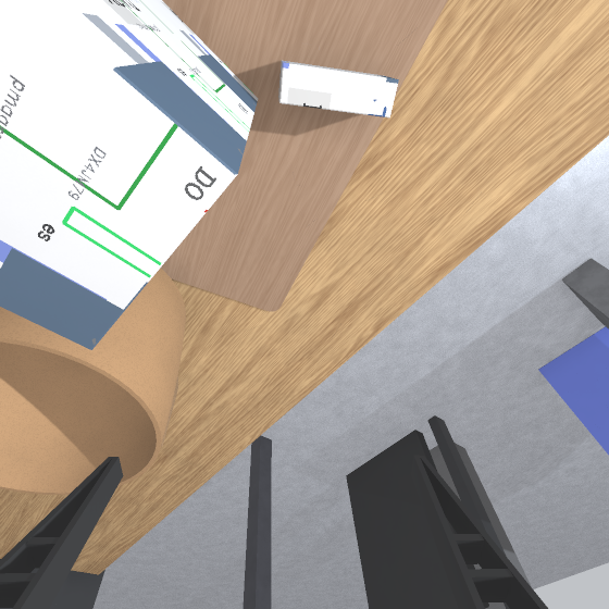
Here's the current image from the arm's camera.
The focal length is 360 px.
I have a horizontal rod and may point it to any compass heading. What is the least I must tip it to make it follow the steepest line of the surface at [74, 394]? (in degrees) 85
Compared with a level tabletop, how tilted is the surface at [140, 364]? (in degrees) 89
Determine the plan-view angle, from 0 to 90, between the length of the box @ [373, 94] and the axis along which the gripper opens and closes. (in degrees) 7
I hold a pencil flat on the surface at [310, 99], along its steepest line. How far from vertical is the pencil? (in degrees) 90
